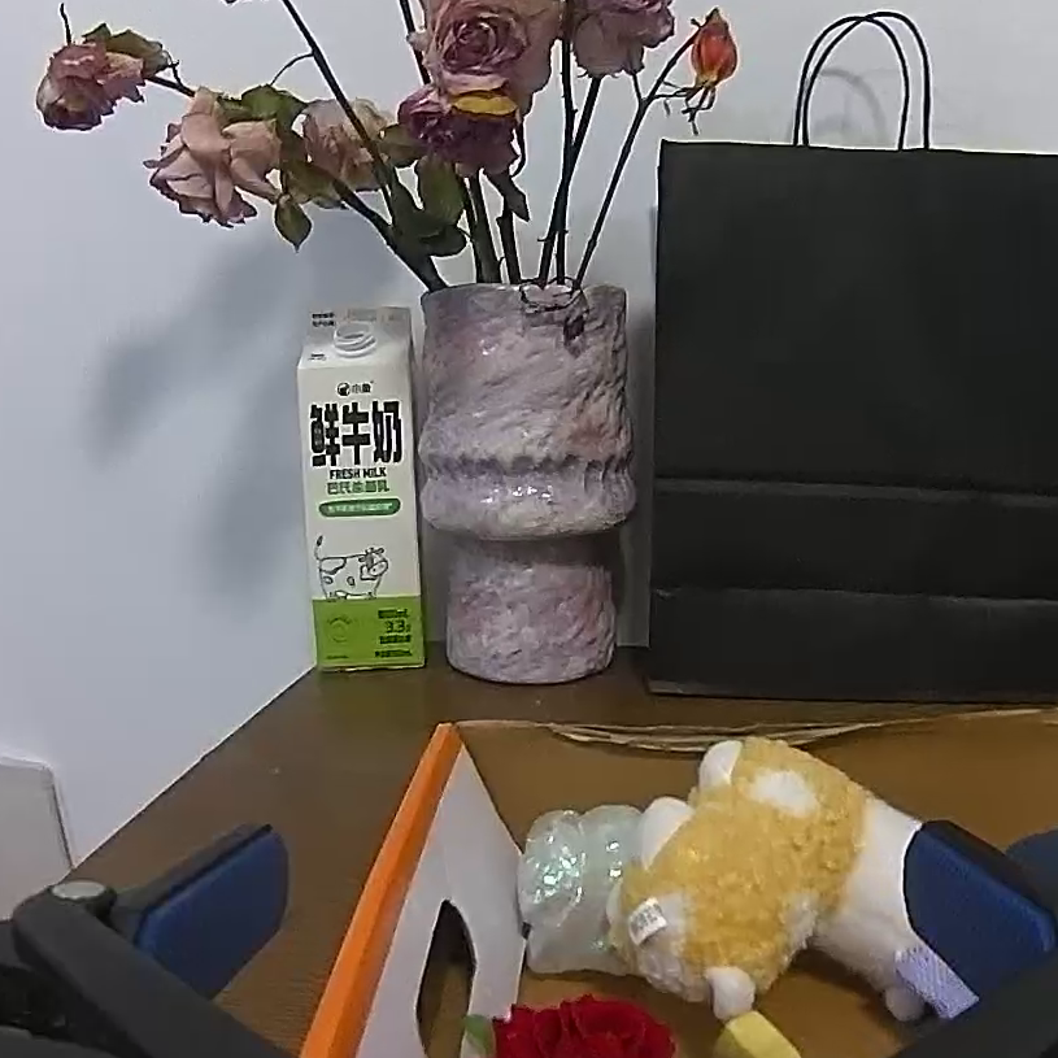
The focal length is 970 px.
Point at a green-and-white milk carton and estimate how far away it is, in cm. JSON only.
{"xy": [364, 486], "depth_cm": 60.3}
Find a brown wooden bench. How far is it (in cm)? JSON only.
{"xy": [291, 762], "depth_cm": 48.8}
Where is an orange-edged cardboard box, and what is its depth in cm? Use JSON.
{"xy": [400, 876], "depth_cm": 24.5}
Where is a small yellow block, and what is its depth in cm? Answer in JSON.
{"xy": [754, 1052], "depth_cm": 22.4}
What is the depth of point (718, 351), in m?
0.545
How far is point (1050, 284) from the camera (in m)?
0.494
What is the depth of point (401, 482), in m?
0.606
